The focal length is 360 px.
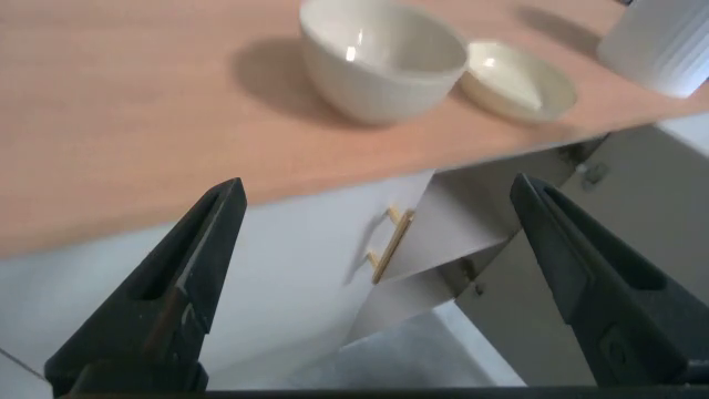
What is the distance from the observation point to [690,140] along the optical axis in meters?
0.533

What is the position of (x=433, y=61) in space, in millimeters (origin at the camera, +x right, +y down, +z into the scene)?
(78, -139, 351)

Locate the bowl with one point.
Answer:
(381,67)

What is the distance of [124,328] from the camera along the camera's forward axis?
72 mm

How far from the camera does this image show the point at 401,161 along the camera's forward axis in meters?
0.318

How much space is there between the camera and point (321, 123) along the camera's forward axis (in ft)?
1.051

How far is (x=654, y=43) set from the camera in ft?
1.733

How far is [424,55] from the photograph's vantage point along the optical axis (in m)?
0.357

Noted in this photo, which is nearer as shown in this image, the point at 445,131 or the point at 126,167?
the point at 126,167

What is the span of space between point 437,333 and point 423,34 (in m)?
0.919

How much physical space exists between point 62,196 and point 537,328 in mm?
918

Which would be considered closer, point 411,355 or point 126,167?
point 126,167

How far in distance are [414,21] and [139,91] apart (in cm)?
26.1

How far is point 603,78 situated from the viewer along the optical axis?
1.792 feet

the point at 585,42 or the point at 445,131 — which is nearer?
the point at 445,131

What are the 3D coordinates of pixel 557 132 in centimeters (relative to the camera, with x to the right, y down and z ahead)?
(23.5, -8.3, 41.5)

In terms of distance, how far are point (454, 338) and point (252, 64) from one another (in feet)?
3.250

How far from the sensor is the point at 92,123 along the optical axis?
25.4 cm
